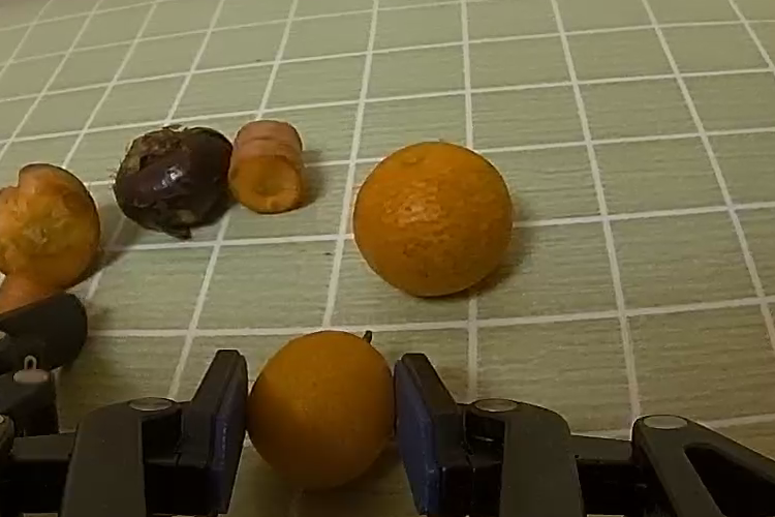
Because of the dark fruit at column 176, row 174, which side of the frame is the safe lane, right or left? -> Right
Would nudging the camera leftward bring the dark fruit at column 176, row 174 closer to the middle of the view? -> Yes
